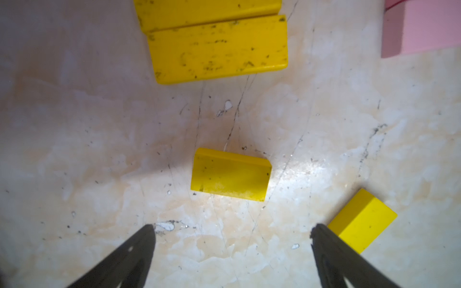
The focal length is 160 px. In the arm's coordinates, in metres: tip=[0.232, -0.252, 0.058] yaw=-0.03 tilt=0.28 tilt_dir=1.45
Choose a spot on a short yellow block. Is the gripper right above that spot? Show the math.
Short yellow block: at (230, 174)
Where the gripper would land: (232, 200)
Error right in the picture: about -0.001 m
Error up in the picture: about 0.021 m
Picture right, in the arm's axes = (cos(yaw), sin(yaw)) = (cos(-0.03), sin(-0.03)) = (1.000, -0.030)
Picture up, in the arm's axes = (-sin(yaw), cos(yaw)) = (0.030, 1.000)
Move = error right * picture right + error up * picture up = -0.001 * (1.000, -0.030) + 0.021 * (0.030, 1.000) = (0.000, 0.021) m
New position = tip + move = (0.232, -0.252) + (0.000, 0.021) = (0.232, -0.231) m
Length of the move = sqrt(0.000^2 + 0.021^2) = 0.021 m
Lined up (within 0.02 m)? 0.021 >= 0.02, so no
